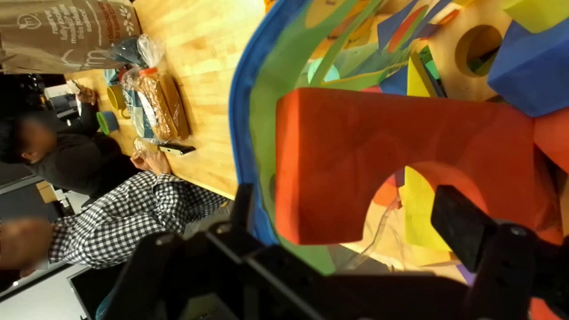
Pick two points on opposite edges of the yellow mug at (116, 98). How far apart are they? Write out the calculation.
Physical span ≈ 10.4 cm
Endpoints: (113, 85), (121, 114)
Span in the image = √((121 − 113)² + (114 − 85)²) = 30 px
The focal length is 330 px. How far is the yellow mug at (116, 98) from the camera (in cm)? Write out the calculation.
Distance = focal length × physical span ÷ span in the image = 330 × 10.4 ÷ 30 = 114.4 cm
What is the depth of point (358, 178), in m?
0.16
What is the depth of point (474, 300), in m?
0.07
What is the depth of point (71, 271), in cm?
414.9
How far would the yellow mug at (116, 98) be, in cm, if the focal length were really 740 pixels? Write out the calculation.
Distance = focal length × physical span ÷ span in the image = 740 × 10.4 ÷ 30 = 256.5 cm
